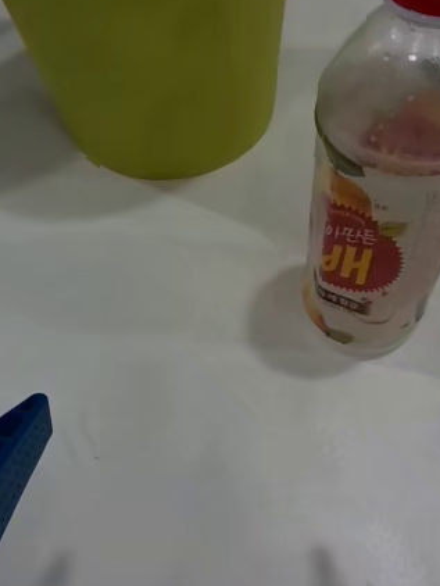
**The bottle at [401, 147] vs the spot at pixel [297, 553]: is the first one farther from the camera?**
No

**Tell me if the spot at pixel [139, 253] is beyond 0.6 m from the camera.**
No

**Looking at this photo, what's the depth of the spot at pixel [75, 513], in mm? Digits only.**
261

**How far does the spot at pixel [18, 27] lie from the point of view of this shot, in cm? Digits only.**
29.8

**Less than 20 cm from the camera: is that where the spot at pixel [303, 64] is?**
No

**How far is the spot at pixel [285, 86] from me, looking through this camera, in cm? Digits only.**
41.4

